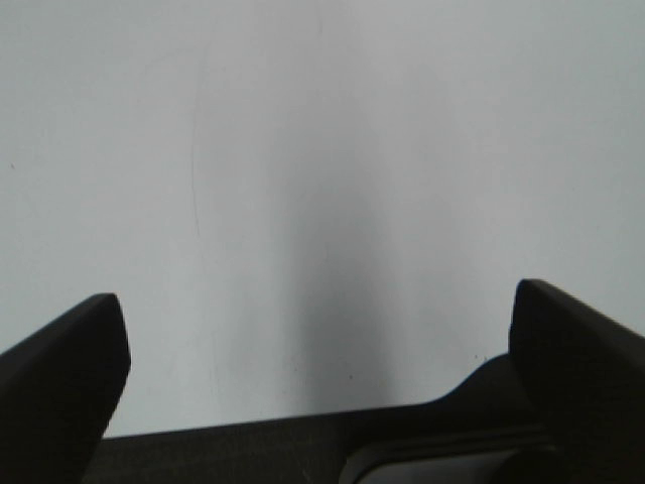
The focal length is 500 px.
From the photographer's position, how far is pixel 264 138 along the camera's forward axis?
32.6cm

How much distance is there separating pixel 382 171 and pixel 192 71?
142 millimetres

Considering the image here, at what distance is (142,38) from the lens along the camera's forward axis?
13.10 inches

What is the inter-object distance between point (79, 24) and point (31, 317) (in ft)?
0.624

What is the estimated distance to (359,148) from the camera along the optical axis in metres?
0.328

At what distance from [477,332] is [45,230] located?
0.895ft

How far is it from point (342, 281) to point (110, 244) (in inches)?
5.72

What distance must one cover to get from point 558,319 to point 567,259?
24.4cm

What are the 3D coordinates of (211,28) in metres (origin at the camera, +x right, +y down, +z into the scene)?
(-0.074, -0.128, 0.336)

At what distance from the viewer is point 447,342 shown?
307mm

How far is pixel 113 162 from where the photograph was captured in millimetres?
318

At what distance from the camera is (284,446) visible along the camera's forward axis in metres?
0.285

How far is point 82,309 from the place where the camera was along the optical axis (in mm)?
105

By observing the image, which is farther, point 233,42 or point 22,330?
point 233,42

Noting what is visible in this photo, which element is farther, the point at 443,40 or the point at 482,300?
the point at 443,40

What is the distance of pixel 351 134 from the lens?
0.329 meters

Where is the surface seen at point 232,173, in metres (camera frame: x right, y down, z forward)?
(-0.057, -0.030, 0.321)

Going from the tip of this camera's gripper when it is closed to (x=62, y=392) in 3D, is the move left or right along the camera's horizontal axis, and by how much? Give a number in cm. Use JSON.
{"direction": "left", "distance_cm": 4.7}

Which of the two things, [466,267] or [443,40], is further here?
[443,40]

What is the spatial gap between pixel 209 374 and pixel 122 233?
10.2 centimetres

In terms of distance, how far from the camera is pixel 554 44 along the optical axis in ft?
1.135

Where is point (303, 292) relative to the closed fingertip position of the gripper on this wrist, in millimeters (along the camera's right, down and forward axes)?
(-10, 14, 188)

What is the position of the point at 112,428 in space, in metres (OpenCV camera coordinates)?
(-0.119, 0.119, 0.287)

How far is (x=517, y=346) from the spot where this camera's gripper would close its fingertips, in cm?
4.8

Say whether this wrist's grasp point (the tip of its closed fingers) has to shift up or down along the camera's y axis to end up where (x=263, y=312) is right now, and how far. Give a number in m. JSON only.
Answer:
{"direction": "down", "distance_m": 0.025}
